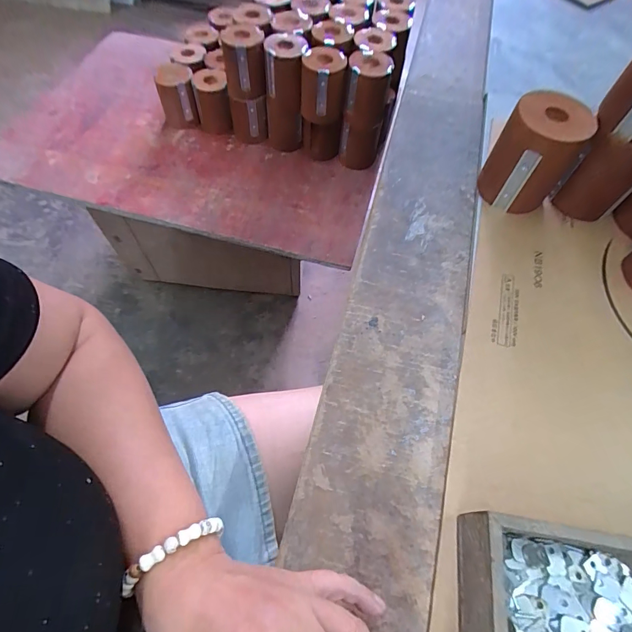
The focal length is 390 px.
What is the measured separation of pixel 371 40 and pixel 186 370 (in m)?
0.904

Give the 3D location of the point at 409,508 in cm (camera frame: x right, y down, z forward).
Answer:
(7.8, 15.9, 32.7)

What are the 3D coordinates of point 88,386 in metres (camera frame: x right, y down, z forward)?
(-0.146, 0.045, 0.253)

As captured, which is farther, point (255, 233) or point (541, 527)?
point (255, 233)

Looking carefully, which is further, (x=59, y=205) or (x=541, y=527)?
(x=59, y=205)

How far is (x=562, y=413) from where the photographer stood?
35.6 centimetres

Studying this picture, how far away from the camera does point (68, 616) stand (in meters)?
0.158

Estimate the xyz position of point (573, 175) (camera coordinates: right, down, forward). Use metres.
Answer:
(0.291, -0.158, 0.446)

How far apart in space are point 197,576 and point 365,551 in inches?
6.01

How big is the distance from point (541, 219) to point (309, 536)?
1.408 ft

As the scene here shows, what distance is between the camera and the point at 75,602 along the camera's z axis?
0.162 m

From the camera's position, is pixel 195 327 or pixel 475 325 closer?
pixel 475 325

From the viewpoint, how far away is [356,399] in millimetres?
369

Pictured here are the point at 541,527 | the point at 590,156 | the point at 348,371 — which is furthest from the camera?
the point at 590,156

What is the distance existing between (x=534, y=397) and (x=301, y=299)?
89.3cm

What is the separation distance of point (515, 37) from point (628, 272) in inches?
20.61

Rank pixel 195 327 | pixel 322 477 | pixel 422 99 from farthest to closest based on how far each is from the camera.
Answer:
1. pixel 195 327
2. pixel 422 99
3. pixel 322 477

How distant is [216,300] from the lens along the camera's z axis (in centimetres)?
118.1

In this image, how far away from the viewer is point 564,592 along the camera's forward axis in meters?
0.281

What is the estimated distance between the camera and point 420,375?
1.258ft

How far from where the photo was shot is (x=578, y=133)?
0.388 meters

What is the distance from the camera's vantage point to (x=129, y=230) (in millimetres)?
985

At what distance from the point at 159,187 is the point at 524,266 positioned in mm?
688
